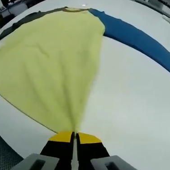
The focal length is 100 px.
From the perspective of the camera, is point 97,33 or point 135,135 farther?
point 97,33

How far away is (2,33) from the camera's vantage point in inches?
10.85

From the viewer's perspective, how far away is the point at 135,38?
211mm

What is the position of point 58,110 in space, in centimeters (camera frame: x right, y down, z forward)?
(-3.7, 3.7, 13.0)

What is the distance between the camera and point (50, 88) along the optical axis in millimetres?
146

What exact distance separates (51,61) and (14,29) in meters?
0.323

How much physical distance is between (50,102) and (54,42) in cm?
14.1

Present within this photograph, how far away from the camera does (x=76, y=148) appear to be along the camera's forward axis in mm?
108

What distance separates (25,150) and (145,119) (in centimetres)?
19.4

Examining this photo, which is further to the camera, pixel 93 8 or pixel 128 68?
pixel 93 8

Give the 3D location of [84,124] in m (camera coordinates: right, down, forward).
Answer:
(0.000, 0.054, 0.123)

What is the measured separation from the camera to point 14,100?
0.449 ft

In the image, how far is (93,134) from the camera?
0.384ft

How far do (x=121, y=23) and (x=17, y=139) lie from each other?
398 mm

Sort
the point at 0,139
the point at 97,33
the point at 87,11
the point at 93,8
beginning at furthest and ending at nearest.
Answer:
1. the point at 93,8
2. the point at 87,11
3. the point at 97,33
4. the point at 0,139

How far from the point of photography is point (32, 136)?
0.112 meters

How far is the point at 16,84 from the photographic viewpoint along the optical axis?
15.1cm

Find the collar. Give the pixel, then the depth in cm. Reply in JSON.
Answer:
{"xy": [75, 9], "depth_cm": 30.6}
